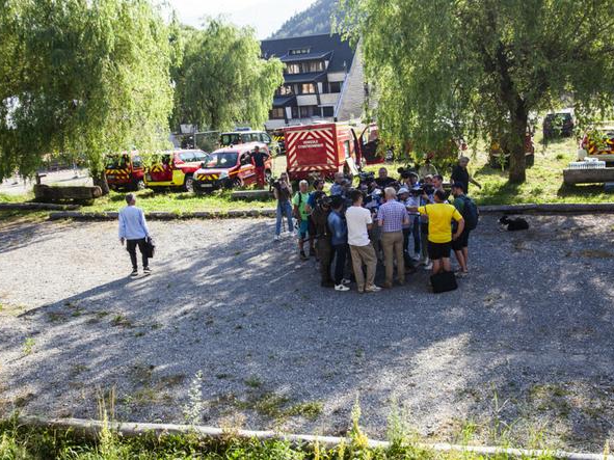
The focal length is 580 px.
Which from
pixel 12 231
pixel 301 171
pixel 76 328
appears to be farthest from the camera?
pixel 301 171

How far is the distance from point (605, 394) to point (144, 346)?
602cm

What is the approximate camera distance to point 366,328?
846 cm

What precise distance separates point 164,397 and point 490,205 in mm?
10800

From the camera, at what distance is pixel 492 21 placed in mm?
14539

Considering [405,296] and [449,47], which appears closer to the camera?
[405,296]

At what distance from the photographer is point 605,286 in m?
9.33

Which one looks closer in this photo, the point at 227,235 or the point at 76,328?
the point at 76,328

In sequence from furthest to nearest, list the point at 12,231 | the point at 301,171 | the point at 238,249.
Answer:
1. the point at 301,171
2. the point at 12,231
3. the point at 238,249

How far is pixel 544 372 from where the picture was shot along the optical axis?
6578 millimetres

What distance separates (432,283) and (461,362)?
2.78 metres

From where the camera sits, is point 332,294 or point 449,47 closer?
point 332,294

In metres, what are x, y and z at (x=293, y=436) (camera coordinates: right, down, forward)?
(-0.13, 2.03, 5.66)

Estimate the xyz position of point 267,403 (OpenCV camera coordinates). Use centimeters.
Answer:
(-44, 196, 650)

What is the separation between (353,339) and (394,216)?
2749 mm

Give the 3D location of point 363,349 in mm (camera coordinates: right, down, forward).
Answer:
(753, 1602, 7714)

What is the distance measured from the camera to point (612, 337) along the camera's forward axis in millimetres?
7450

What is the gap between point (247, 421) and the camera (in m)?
6.22

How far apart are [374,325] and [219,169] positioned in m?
14.3

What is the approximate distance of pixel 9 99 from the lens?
19.3 meters

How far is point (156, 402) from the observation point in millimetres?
6740

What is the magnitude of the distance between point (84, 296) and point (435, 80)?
975cm

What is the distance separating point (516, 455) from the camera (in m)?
5.06
